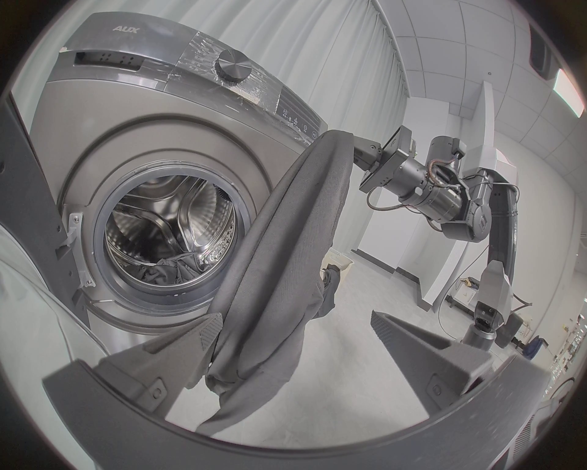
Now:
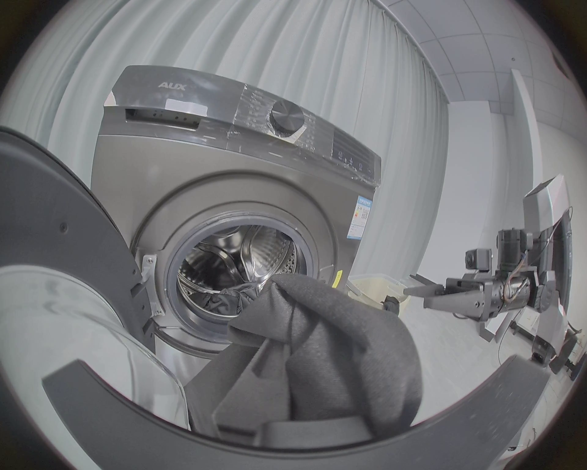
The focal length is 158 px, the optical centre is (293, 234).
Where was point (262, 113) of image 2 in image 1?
[208, 59]
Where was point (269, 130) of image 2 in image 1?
[212, 76]
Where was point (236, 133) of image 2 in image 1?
[177, 76]
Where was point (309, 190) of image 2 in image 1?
[249, 144]
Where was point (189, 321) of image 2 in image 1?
[121, 291]
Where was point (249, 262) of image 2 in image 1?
[188, 230]
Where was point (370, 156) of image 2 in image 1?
[316, 120]
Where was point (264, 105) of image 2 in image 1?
[212, 52]
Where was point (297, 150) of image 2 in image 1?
[239, 99]
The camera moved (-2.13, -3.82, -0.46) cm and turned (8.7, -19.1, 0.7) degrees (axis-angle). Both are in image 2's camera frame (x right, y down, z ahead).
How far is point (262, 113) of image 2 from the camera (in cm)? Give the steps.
Same point in image 1: (208, 59)
Lens distortion: too large to triangulate
Depth ≈ 21.1 cm
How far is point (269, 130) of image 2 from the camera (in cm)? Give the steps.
Same point in image 1: (212, 76)
Lens distortion: too large to triangulate
Depth ≈ 22.1 cm
